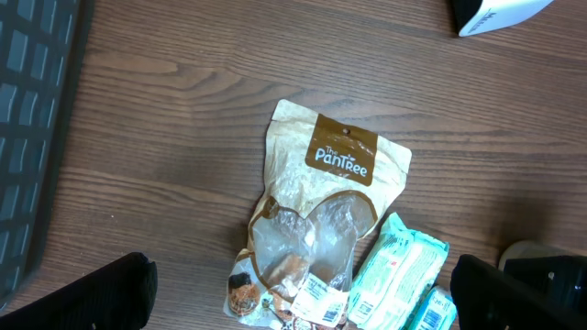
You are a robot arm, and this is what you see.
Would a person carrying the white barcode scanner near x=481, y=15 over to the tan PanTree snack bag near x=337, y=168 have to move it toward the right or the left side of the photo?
left

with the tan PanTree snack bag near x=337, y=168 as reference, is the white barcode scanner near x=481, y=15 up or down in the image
up

